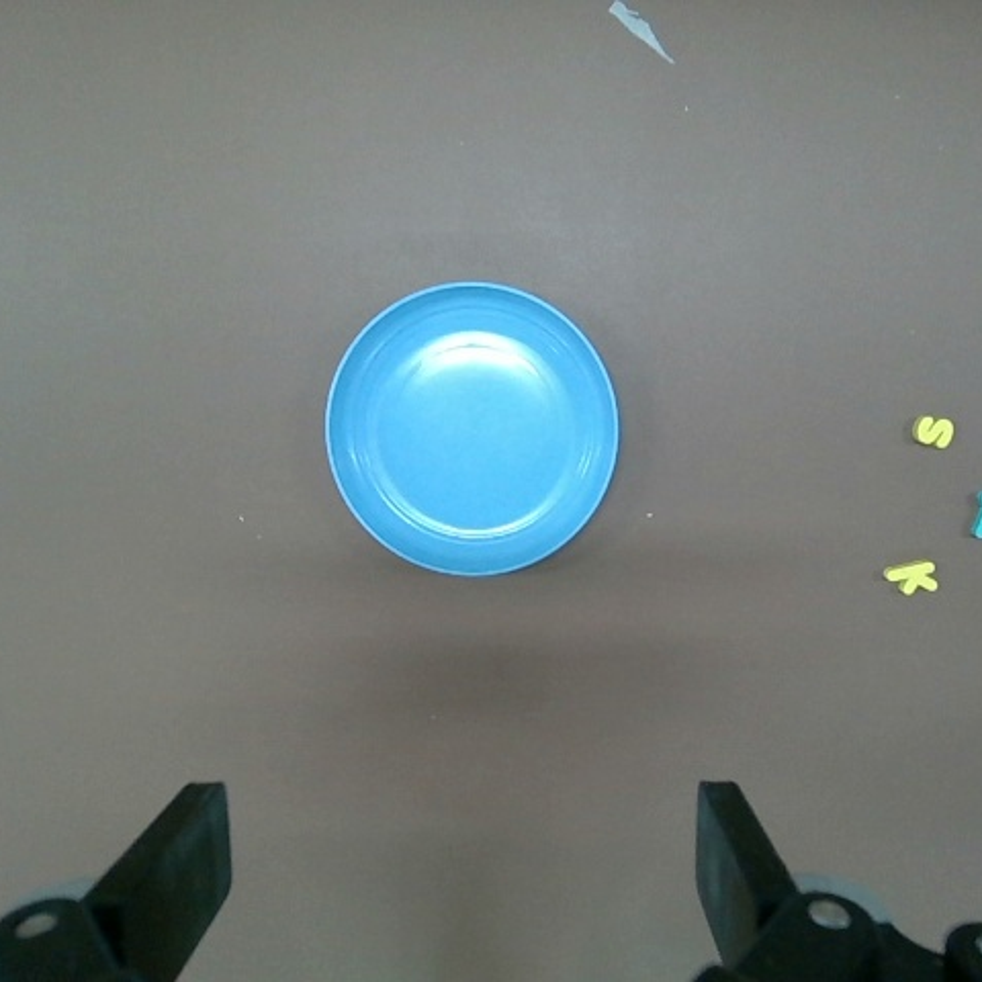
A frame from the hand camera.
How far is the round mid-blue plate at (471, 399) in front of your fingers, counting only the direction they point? About 0.395 m.
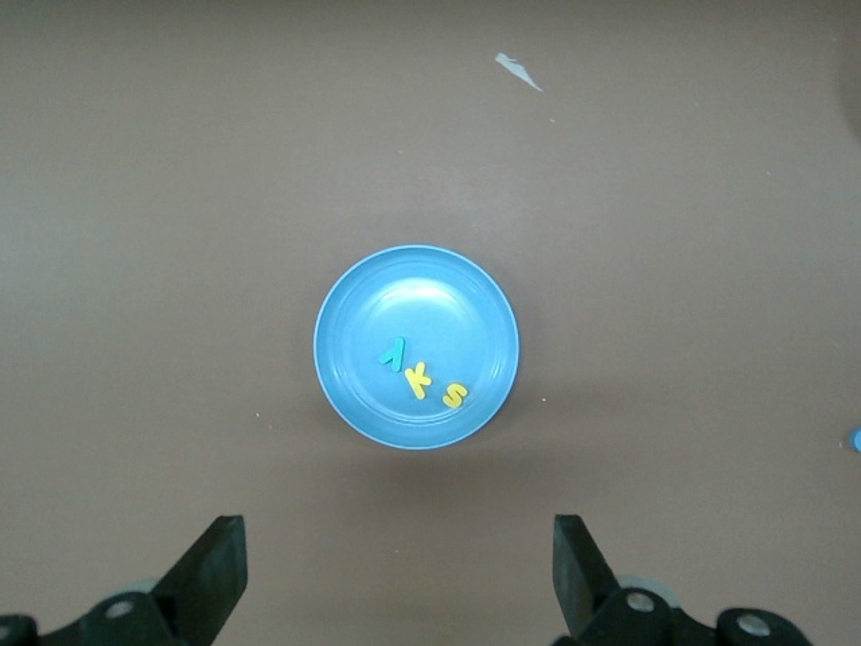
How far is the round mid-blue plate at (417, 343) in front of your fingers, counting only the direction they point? About 0.357 m.
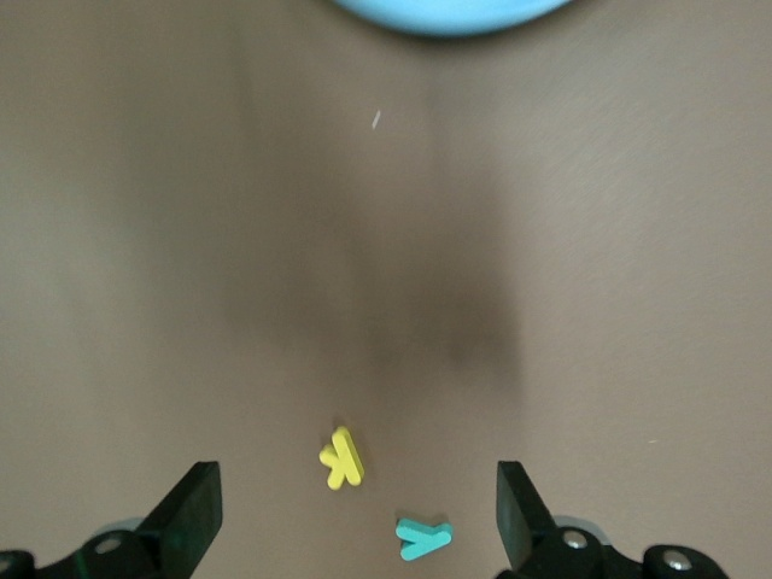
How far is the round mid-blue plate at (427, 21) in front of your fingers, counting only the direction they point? About 0.052 m.
